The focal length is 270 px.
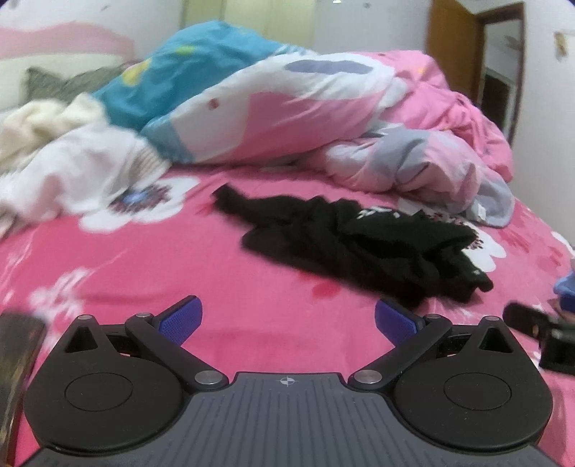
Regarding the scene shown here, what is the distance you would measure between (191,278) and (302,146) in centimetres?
38.8

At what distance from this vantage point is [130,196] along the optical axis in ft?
1.38

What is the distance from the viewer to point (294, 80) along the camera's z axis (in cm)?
43.8

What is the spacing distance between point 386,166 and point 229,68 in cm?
44.1

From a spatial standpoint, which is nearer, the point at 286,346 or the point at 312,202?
the point at 286,346

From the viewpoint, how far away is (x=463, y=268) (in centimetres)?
26.1

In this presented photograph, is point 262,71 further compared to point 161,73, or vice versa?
point 161,73

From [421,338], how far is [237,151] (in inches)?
21.27

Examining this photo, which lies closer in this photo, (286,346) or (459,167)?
(286,346)

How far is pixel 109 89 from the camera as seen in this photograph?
0.52 meters

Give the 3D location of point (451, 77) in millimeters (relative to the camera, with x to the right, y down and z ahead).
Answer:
(1188, -1182, 1449)

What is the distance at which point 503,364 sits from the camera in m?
0.06

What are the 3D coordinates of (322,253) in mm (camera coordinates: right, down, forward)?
(37, 16, 301)

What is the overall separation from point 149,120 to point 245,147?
0.28 meters

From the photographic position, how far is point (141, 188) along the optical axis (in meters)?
0.45

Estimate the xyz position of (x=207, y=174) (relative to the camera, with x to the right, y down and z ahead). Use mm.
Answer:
(-170, -133, 531)

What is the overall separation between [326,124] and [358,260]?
32.5 centimetres

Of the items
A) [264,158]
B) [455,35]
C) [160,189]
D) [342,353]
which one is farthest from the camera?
[455,35]

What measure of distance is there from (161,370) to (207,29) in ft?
2.57

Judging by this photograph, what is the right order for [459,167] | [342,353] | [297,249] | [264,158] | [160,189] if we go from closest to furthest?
[342,353] < [297,249] < [459,167] < [160,189] < [264,158]

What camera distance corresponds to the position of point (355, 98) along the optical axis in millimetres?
471

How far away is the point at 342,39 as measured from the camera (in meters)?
1.66

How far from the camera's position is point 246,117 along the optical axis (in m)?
0.49
